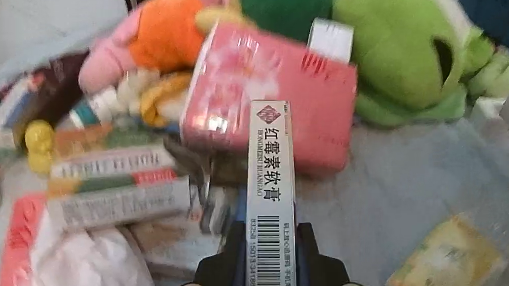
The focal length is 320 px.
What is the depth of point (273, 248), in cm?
10.6
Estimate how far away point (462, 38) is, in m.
0.276
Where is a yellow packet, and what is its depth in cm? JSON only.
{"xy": [444, 261], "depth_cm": 16.9}
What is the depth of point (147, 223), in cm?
19.9
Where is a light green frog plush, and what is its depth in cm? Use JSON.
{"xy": [402, 56], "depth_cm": 23.0}
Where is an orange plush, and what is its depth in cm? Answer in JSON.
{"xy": [166, 30], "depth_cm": 28.4}
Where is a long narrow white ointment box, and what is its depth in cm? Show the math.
Location: (270, 210)
Edge pixels: (246, 220), (295, 220)
Apparent size = 295 − 246 = 49 px
Real size ≈ 1.7 cm
Distance from the camera = focal length × real size ÷ apparent size = 320 × 1.7 ÷ 49 = 11.1 cm
